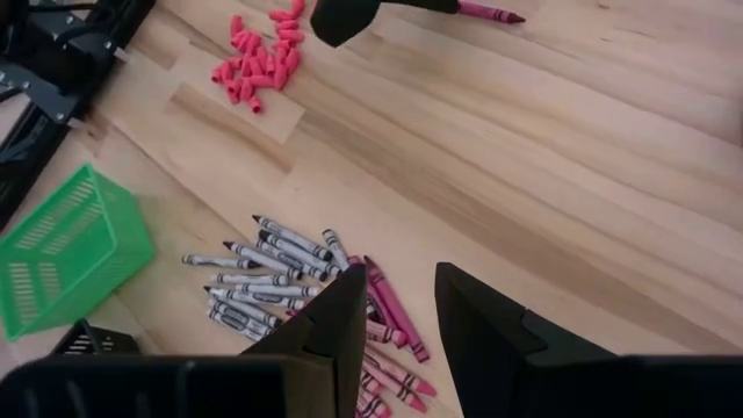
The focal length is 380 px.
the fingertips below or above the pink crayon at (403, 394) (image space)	above
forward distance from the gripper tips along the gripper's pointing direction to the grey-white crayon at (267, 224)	22 centimetres
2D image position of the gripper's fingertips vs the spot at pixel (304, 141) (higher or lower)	lower
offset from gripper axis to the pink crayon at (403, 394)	right 1 centimetre and down 16 centimetres
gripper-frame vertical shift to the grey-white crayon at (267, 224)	down 8 centimetres
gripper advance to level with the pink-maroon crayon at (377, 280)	16 centimetres
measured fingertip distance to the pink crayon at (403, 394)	20 centimetres
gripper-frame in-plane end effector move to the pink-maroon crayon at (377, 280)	left 0 centimetres and down 10 centimetres
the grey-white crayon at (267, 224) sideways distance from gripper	left 10 centimetres
